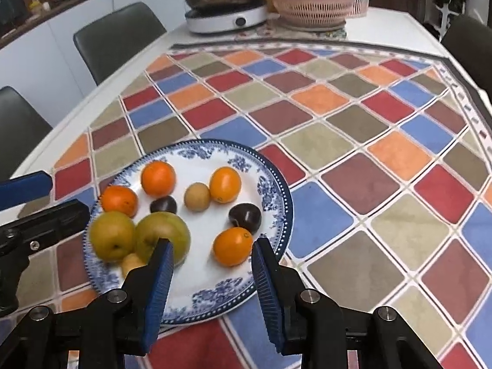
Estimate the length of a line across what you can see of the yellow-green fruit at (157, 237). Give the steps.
True size: about 4.7 cm
Edges: (135, 236), (190, 239)
Size in pixels = sqrt((190 - 135)^2 + (239 - 236)^2) = 55 px
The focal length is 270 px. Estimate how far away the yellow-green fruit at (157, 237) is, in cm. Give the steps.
Depth = focal length * true size / size in pixels = 270 * 4.7 / 55 = 23.1 cm
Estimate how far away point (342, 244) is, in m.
0.212
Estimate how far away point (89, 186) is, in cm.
34.2
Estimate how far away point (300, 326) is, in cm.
6.6
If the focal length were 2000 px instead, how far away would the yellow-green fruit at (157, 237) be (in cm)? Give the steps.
Depth = focal length * true size / size in pixels = 2000 * 4.7 / 55 = 170.9 cm
